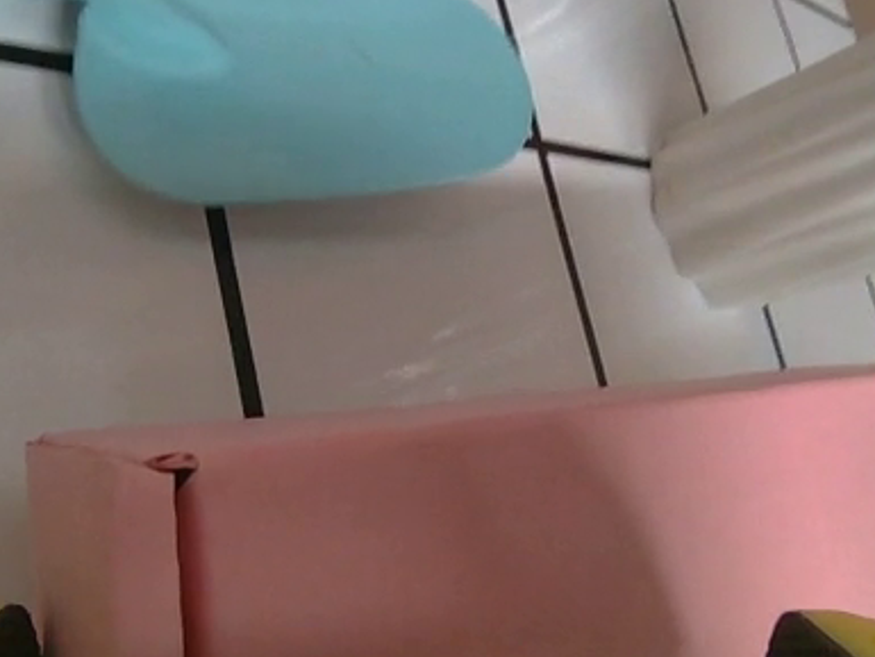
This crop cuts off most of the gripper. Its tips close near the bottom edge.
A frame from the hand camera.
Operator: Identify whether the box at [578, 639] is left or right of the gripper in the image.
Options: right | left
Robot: right
